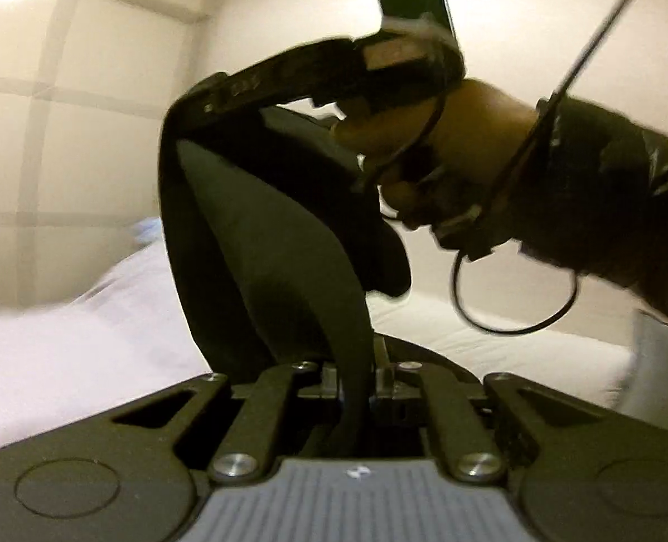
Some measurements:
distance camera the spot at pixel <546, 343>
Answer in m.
Looks like 0.984 m.
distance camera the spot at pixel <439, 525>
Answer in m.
Looks like 0.049 m.
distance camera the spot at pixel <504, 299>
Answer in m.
Looks like 1.109 m.
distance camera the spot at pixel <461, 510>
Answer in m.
Looks like 0.051 m.
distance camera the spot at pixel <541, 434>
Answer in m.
Looks like 0.065 m.
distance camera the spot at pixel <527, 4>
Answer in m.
Looks like 0.983 m.
